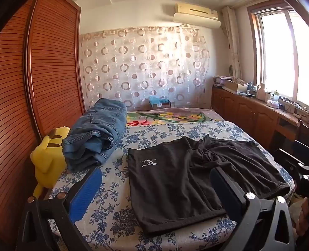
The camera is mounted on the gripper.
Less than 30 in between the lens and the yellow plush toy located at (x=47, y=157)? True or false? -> true
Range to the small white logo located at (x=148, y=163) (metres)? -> 0.330
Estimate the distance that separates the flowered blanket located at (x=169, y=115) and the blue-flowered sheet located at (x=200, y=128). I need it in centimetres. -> 91.4
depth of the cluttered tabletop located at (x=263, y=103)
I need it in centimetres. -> 118.7
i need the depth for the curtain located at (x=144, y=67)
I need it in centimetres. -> 202.1
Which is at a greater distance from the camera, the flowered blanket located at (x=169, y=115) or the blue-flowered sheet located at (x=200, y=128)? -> flowered blanket
